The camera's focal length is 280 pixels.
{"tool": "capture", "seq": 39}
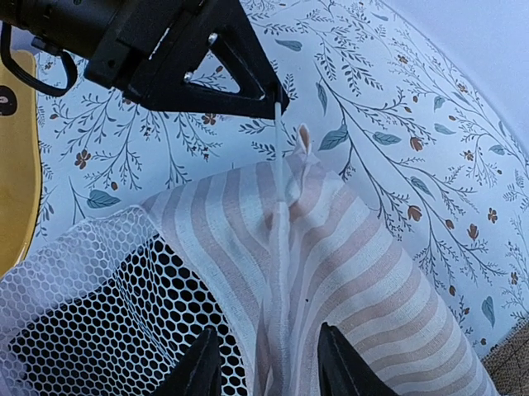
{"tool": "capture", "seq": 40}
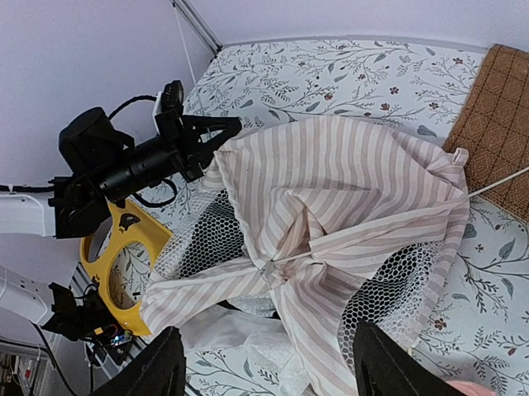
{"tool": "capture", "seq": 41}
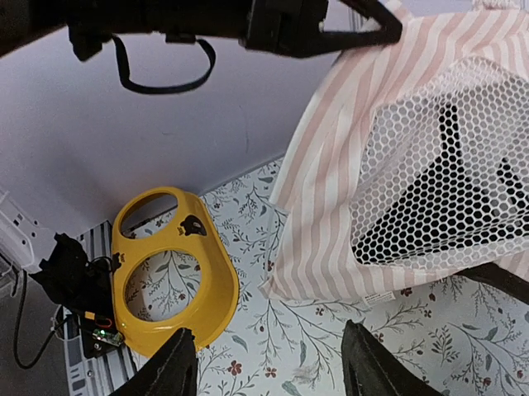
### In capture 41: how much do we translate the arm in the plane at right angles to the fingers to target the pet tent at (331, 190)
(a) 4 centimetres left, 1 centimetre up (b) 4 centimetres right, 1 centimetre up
b

